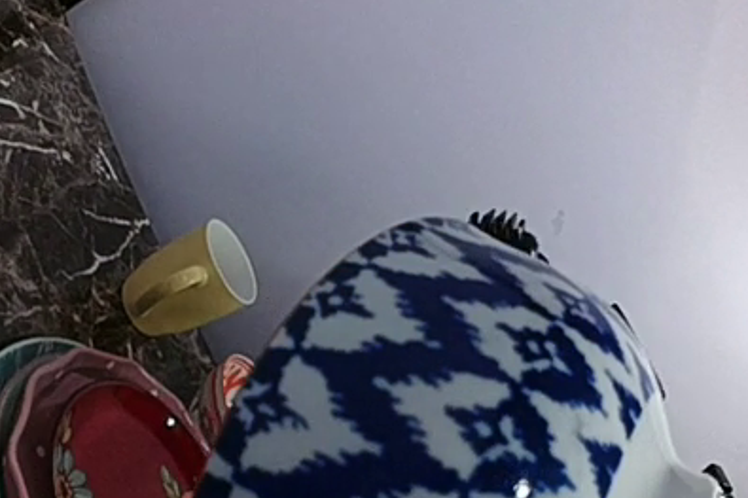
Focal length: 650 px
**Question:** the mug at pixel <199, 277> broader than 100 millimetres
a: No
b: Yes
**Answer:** a

